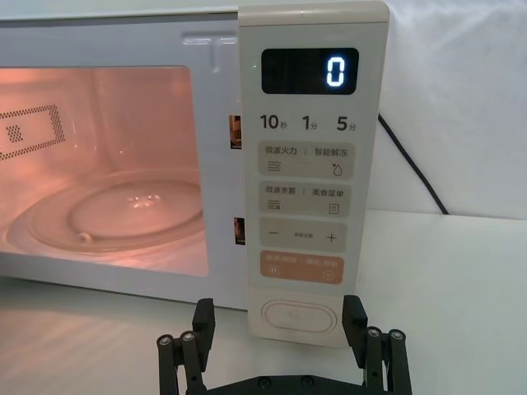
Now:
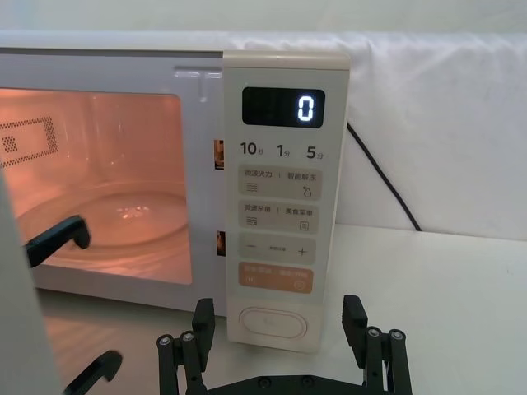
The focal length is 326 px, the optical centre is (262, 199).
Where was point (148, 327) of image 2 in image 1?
[164, 321]
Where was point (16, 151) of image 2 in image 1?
[21, 140]
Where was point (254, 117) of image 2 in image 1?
[275, 85]
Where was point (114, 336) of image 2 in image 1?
[128, 332]
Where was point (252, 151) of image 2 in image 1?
[273, 125]
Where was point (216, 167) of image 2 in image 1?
[233, 146]
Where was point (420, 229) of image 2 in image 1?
[447, 212]
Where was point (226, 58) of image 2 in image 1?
[241, 17]
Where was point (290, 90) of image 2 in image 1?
[317, 50]
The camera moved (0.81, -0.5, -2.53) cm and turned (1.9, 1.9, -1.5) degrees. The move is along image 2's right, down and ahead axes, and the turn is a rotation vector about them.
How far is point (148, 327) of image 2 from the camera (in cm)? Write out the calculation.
Same point in image 1: (164, 321)
Lens distortion: small
Without the rotation = (164, 321) rotated by (-1.9, -1.9, 1.5) degrees = (147, 332)
Shift in y = 332 - 327 = 5 px, too small to triangulate
Estimated depth ≈ 31.7 cm
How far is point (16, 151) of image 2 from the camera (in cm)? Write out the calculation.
Same point in image 1: (21, 140)
Lens distortion: small
Without the rotation = (21, 140) rotated by (-1.9, -1.9, 1.5) degrees = (7, 143)
Shift in x = 7 - 16 = -9 px, too small to triangulate
Estimated depth ≈ 42.9 cm
